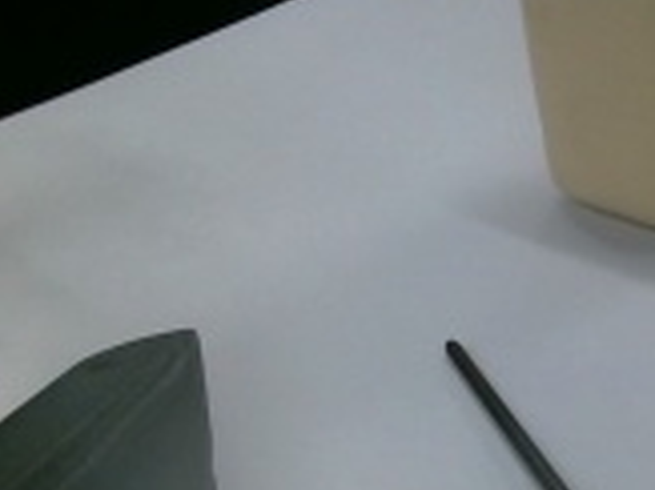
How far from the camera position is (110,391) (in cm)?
8.1

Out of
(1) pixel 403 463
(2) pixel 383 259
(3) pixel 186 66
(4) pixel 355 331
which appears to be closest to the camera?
(1) pixel 403 463

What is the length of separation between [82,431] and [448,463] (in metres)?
0.192

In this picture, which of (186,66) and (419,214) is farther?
(186,66)

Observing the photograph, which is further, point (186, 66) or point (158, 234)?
point (186, 66)

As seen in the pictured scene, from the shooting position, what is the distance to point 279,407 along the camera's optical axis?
0.296 metres

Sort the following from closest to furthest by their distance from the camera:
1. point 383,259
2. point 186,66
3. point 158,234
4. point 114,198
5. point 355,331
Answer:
point 355,331 → point 383,259 → point 158,234 → point 114,198 → point 186,66

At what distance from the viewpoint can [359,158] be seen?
1.419ft

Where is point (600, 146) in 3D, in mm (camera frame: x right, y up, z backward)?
(99, 36, -309)

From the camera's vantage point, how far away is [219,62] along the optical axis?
1.976ft

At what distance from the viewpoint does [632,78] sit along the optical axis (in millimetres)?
279

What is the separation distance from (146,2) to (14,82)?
0.141 meters

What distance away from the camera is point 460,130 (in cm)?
42.9

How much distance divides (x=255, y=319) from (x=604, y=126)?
0.488 ft

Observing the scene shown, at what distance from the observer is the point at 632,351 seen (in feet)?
0.872

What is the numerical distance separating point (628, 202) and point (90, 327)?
0.708ft

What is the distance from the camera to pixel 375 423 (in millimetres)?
275

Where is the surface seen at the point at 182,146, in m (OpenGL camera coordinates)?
(-0.073, 0.052, -0.499)

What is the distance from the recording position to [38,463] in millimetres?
69

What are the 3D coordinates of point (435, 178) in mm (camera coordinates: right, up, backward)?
(50, 30, -397)

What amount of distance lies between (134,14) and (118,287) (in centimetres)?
53.9

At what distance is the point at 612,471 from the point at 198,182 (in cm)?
28.0

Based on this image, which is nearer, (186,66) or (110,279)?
(110,279)
